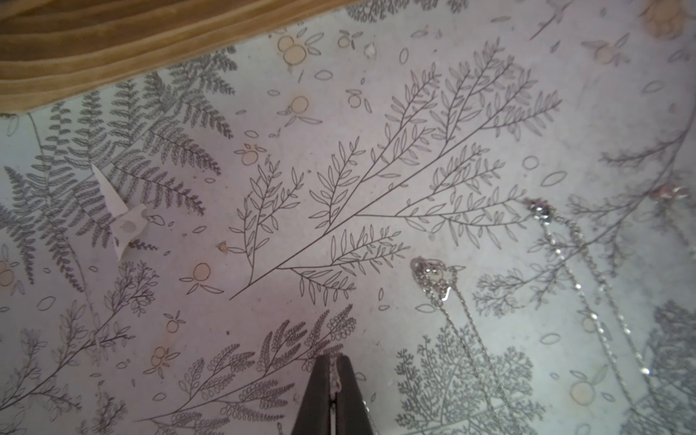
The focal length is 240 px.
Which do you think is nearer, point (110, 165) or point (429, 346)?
point (429, 346)

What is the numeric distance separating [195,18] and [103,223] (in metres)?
0.100

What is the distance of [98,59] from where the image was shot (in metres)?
0.113

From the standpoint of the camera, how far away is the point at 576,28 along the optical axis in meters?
0.104

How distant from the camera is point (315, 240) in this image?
108mm

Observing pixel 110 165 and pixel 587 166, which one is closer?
pixel 587 166

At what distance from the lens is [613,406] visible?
92 millimetres

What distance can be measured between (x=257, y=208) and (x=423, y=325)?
8.7 centimetres

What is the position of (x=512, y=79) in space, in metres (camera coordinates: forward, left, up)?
(0.105, -0.075, 0.059)

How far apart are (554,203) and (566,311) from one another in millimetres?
40

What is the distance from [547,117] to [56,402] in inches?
10.10

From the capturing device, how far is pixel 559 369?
95 millimetres

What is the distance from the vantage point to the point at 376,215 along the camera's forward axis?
0.347ft

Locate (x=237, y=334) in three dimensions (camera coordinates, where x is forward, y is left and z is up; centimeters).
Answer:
(10.9, 4.5, -4.6)

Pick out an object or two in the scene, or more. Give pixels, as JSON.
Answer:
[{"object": "held chain", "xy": [334, 373]}]

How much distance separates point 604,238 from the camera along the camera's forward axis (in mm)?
97

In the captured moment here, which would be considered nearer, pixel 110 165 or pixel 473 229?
pixel 473 229

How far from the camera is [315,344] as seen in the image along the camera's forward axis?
0.105 meters
